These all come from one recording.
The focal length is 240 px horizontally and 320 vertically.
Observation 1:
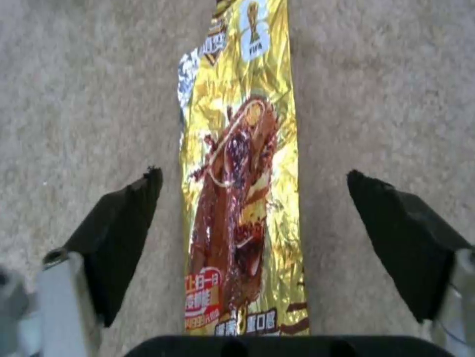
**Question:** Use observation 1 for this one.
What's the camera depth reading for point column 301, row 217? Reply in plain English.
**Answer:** 5.5 inches or so.

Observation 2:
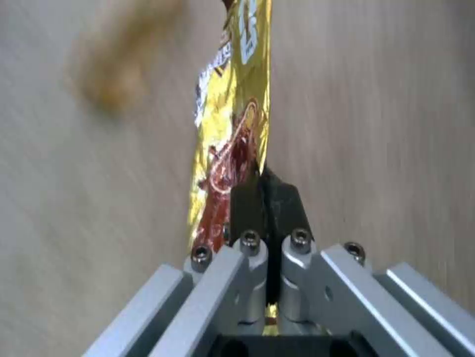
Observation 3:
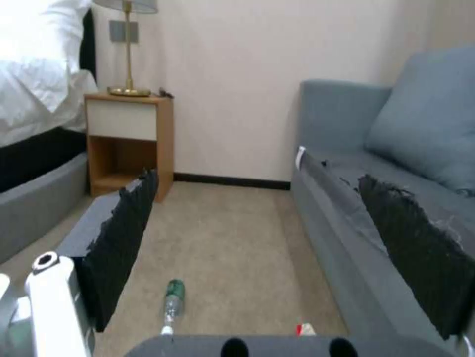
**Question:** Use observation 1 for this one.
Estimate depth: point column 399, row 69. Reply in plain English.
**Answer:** That's 6.0 inches.

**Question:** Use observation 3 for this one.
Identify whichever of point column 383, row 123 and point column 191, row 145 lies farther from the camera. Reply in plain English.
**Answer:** Probably point column 191, row 145.

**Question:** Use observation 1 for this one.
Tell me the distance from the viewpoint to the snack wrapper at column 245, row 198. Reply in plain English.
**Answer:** Roughly 5.0 inches from the viewpoint.

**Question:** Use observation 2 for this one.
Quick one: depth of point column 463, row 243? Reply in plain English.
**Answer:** Around 8.6 inches.

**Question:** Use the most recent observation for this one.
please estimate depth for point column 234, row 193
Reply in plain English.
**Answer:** It's 61.9 inches away.

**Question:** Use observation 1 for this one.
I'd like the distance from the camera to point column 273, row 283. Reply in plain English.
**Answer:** Its depth is about 4.7 inches.

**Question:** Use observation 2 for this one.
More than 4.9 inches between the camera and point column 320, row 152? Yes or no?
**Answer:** Yes

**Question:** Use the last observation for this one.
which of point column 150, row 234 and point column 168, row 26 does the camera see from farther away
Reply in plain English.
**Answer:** Point column 168, row 26 is more distant.

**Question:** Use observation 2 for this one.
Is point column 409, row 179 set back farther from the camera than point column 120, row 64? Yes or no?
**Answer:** No

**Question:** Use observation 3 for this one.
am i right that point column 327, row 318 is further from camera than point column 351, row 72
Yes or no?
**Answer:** No

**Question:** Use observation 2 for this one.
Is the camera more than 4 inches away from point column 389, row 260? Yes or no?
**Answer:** Yes

